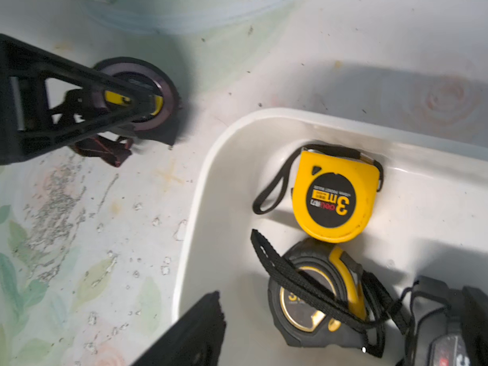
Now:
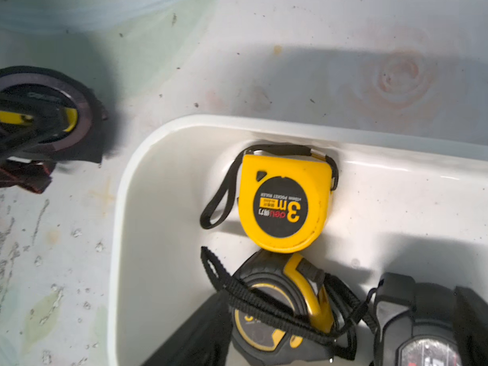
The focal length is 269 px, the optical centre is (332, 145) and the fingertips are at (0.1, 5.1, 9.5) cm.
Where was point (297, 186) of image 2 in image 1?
[348, 183]
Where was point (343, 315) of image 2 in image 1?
[374, 312]
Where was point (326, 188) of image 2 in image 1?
[373, 188]
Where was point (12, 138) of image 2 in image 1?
[115, 115]
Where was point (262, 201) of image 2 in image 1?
[315, 193]
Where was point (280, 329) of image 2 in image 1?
[321, 311]
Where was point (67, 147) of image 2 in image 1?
[150, 129]
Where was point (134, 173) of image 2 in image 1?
[217, 153]
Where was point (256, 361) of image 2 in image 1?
[294, 341]
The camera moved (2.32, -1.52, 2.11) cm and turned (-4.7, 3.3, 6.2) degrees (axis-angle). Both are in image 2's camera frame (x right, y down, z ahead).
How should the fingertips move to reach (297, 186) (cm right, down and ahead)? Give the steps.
Match in image 1: (348, 183)
Lens distortion: small
Corrected for the turn = (348, 183) rotated by (4.7, -3.3, -6.2) degrees = (335, 160)
Parallax in x = 335 - 297 = 38 px
Pixels from centre = 335 - 332 = 3 px
Depth = (focal length * move right - pixels from centre * move ahead) / parallax = (269 * 2.32 - 3 * 2.11) / 38 = (624.08 - 6.33) / 38 = 617.75 / 38 = 16.3 cm
Right of the camera: about -2.1 cm
Down from the camera: about 2.3 cm
From the fingertips = (right, down, depth) - fingertips = (-2.1, 2.3, 16.3) - (0.1, 5.1, 9.5) = (-2.2, -2.8, 6.8) cm
Between the fingers? no
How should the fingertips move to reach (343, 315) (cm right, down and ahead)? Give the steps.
Match in image 1: (374, 312)
Lens distortion: small
Corrected for the turn = (374, 312) rotated by (4.7, -3.3, -6.2) degrees = (372, 277)
Parallax in y = 277 - 315 = -38 px
Pixels from centre = 277 - 145 = 132 px
Depth = (focal length * move down - pixels from centre * move ahead) / parallax = (269 * (-1.52) - 132 * 2.11) / (-38) = (-408.88 - 278.52) / (-38) = -687.4 / (-38) = 18.1 cm
Right of the camera: about 0.8 cm
Down from the camera: about 10.6 cm
From the fingertips = (right, down, depth) - fingertips = (0.8, 10.6, 18.1) - (0.1, 5.1, 9.5) = (0.7, 5.5, 8.6) cm
Between the fingers? no
